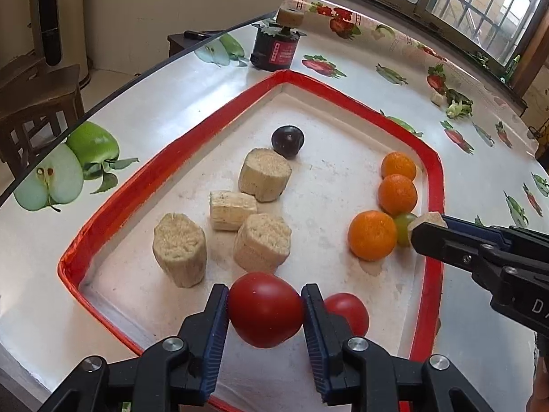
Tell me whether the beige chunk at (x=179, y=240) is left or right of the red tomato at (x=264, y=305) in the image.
left
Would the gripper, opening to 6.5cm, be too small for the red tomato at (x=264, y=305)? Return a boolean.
false
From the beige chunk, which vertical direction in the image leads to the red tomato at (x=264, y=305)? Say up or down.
down
